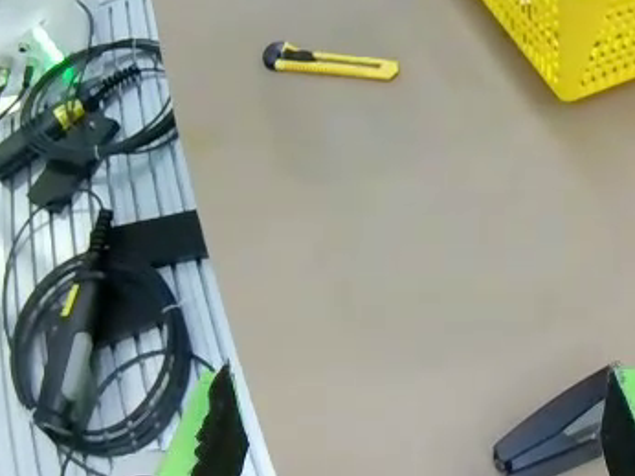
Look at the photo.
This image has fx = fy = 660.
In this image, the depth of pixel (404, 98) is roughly 62.5 centimeters.
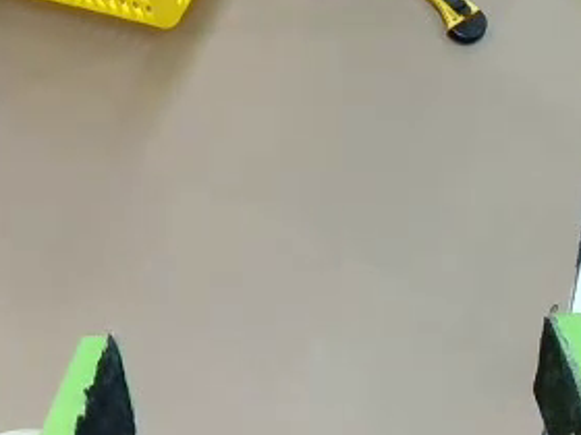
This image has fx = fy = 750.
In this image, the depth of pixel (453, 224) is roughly 53.0 centimeters.
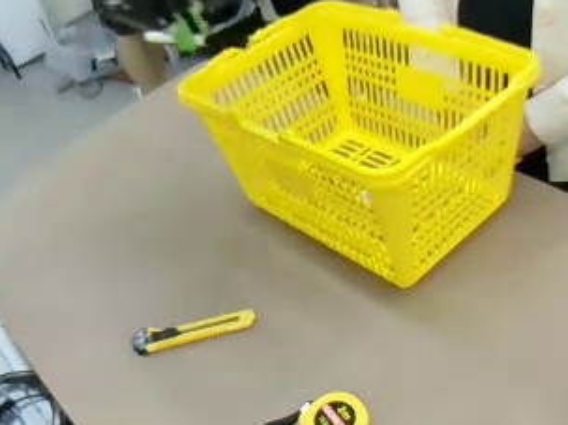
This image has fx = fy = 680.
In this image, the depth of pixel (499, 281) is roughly 69.4 centimeters.
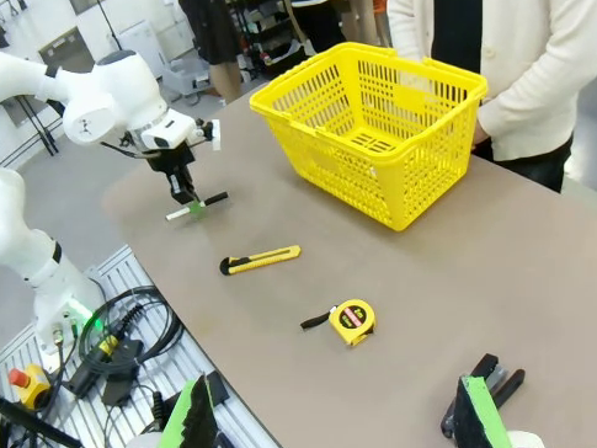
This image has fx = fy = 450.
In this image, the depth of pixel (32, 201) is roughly 320.6 centimeters.
